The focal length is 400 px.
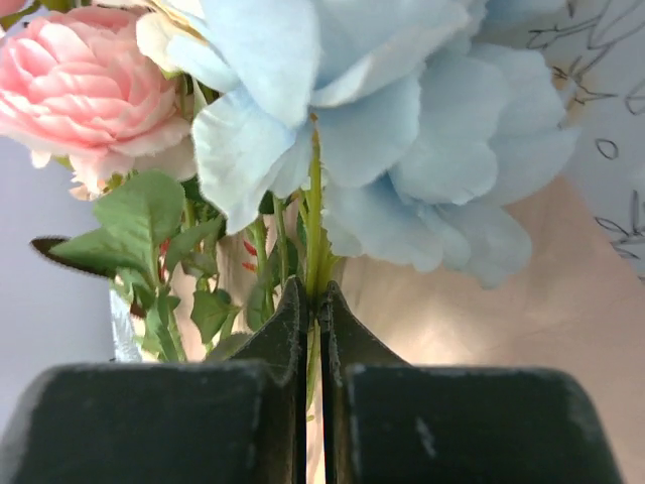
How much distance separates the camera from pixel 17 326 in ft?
2.077

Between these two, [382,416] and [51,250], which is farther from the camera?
[51,250]

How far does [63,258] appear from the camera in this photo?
0.540 ft

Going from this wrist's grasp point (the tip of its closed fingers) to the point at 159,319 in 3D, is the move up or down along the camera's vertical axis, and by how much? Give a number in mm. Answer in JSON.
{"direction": "down", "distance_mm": 21}

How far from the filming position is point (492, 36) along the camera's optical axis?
11.2cm

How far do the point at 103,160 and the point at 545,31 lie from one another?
0.136 m

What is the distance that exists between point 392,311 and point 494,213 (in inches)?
2.93

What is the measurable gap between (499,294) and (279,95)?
0.310 ft

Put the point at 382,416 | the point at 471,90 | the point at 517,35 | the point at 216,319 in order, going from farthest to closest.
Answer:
the point at 216,319
the point at 517,35
the point at 471,90
the point at 382,416

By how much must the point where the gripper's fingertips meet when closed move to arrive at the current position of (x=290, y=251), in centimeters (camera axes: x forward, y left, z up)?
(5.7, 1.4, 1.3)

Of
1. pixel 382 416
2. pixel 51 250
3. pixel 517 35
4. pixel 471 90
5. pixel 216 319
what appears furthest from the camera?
pixel 216 319

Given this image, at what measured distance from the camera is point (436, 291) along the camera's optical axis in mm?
147

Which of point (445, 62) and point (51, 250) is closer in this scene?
point (445, 62)

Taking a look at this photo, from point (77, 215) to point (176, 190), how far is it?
0.574 m

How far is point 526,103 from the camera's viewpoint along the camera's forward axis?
91 millimetres

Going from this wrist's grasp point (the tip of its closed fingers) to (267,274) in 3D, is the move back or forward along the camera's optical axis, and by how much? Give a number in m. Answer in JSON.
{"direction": "forward", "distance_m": 0.067}

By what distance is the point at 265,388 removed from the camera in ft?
0.117

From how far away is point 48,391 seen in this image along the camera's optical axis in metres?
0.032

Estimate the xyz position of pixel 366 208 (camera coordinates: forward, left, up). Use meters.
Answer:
(0.096, -0.011, 0.009)

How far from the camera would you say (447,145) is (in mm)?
87

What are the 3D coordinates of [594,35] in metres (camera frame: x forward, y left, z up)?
(0.098, -0.069, 0.052)

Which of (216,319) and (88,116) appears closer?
(88,116)

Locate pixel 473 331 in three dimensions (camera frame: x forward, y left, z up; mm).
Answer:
(138, -53, -31)

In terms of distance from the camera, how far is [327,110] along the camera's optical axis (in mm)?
86

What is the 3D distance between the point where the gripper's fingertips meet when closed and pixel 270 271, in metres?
0.071

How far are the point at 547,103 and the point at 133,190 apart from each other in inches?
5.27
